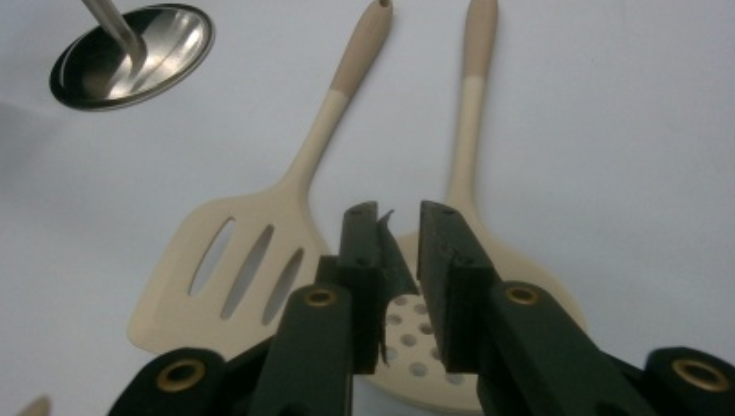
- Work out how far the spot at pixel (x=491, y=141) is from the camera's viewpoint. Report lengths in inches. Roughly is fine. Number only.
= 10
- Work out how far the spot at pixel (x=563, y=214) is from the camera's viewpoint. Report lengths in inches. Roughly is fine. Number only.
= 8
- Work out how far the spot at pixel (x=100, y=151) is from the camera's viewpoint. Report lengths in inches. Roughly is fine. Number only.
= 11
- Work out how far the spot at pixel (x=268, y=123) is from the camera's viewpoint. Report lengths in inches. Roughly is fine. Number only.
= 11
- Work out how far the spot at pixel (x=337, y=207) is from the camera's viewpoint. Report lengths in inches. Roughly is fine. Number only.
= 9
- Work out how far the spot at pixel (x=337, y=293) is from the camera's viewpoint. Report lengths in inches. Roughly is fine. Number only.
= 3
